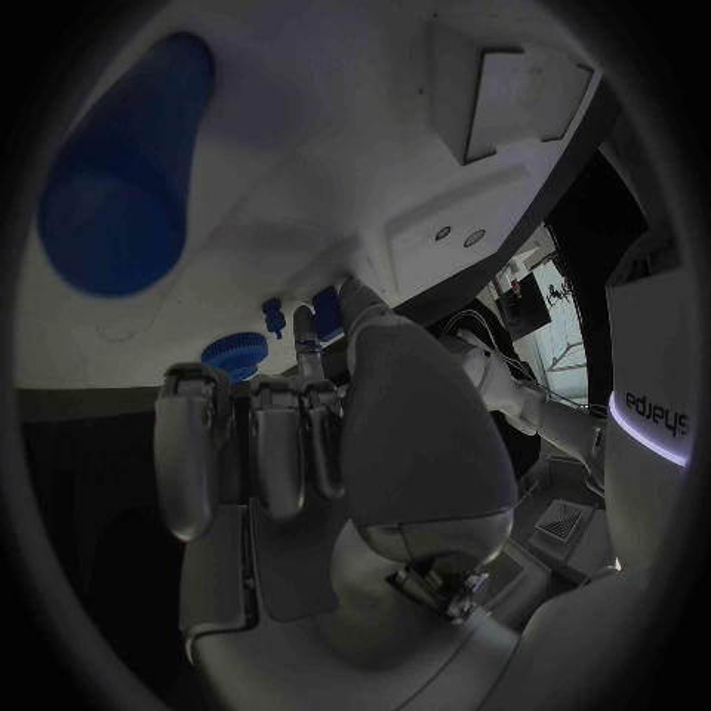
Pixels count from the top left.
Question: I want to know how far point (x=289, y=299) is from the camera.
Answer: 143 millimeters

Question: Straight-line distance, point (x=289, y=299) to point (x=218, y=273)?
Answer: 62 millimeters

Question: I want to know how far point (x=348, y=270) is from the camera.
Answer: 128 millimeters

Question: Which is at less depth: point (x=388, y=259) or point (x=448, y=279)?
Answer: Point (x=388, y=259)

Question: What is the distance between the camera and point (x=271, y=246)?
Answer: 90 millimeters

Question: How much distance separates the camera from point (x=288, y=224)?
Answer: 83 millimeters

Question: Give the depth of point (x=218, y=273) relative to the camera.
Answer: 85 millimeters

